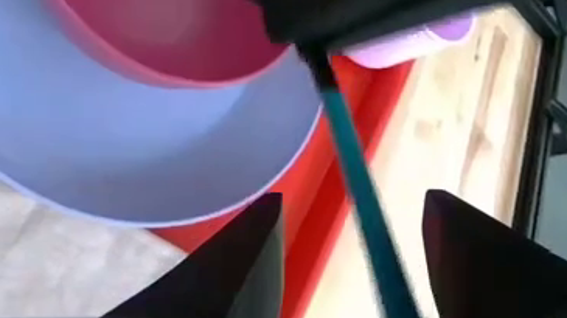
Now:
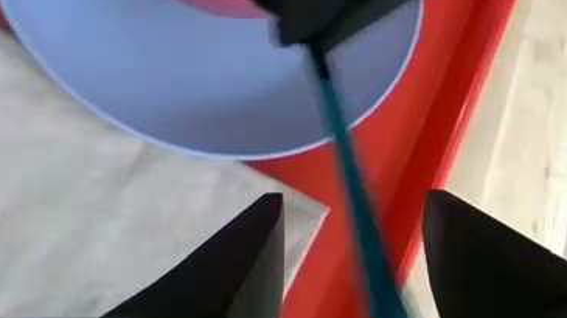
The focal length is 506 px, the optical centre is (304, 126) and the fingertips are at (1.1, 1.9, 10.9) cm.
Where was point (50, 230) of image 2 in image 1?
out of view
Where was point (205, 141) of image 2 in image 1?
[99, 206]
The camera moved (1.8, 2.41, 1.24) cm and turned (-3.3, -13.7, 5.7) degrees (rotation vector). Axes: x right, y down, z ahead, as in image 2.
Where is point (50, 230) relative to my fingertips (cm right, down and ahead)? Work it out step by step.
Match in image 1: out of view, so can't triangulate
Depth by eye ≈ 24.5 cm
Right of the camera = (x - centre x) * depth / focal length = (50 - 304) * 24.5 / 506 = -12.3 cm
Down from the camera = (y - centre y) * depth / focal length = (230 - 126) * 24.5 / 506 = 5.0 cm
From the fingertips = (right, down, depth) - fingertips = (-12.3, 5.0, 24.5) - (1.1, 1.9, 10.9) = (-13.4, 3.1, 13.6) cm
Between the fingers? no
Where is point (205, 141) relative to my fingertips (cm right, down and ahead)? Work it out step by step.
Match in image 1: (99, 206)
Lens distortion: small
With the camera's turn undone = (99, 206) rotated by (3.3, 13.7, -5.7) degrees = (237, 185)
Parallax in y = 185 - 141 = 44 px
Pixels from centre = 185 - 126 = 59 px
Depth = (focal length * move down - pixels from centre * move ahead) / parallax = (506 * 2.41 - 59 * 1.24) / 44 = (1219.46 - 73.16) / 44 = 1146.3 / 44 = 26.1 cm
Right of the camera = (x - centre x) * depth / focal length = (205 - 304) * 26.1 / 506 = -5.1 cm
Down from the camera = (y - centre y) * depth / focal length = (141 - 126) * 26.1 / 506 = 0.8 cm
From the fingertips = (right, down, depth) - fingertips = (-5.1, 0.8, 26.1) - (1.1, 1.9, 10.9) = (-6.2, -1.1, 15.2) cm
Between the fingers? no
